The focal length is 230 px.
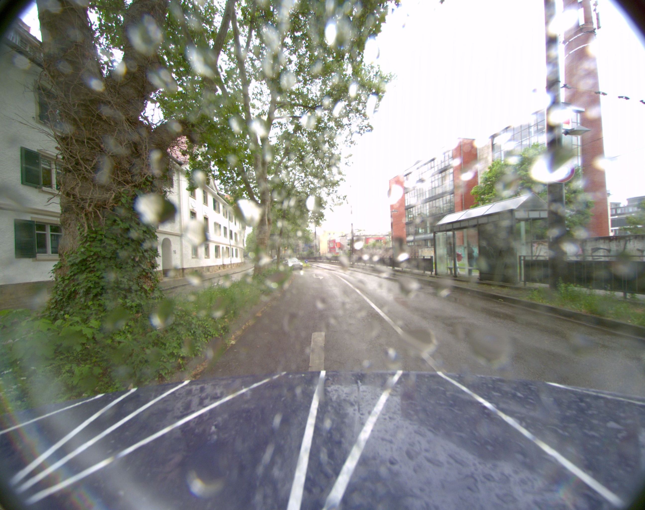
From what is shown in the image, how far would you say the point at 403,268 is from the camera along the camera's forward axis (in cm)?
1557

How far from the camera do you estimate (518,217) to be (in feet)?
25.0

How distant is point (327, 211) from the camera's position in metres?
22.1

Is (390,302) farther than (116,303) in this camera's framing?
Yes

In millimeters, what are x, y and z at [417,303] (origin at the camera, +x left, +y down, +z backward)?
(-3042, 1482, -7317)

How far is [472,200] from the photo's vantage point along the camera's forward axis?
33.5m

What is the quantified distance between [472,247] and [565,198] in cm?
2020

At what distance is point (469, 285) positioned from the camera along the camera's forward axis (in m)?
9.28

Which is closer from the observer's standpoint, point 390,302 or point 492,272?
point 390,302

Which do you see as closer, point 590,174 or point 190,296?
point 190,296

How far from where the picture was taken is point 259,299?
23.1 ft

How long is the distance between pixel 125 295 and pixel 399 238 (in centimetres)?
4940

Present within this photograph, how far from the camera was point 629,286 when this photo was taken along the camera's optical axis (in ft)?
16.9

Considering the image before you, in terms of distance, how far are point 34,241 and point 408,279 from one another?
17.5 meters

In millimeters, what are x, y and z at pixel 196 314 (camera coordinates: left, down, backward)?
(3099, 1384, -5498)

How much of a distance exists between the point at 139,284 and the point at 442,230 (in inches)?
457

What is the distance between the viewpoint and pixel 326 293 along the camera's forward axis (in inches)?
383

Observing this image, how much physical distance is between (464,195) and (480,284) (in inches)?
1174

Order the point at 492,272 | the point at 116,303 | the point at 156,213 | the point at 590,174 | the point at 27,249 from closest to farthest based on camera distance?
1. the point at 116,303
2. the point at 156,213
3. the point at 492,272
4. the point at 27,249
5. the point at 590,174

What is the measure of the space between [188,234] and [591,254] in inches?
1135

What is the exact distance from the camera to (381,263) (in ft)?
64.8

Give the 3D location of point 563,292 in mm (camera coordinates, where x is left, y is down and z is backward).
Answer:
(-5871, 848, -5561)

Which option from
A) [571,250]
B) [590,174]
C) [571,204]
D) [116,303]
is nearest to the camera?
[116,303]
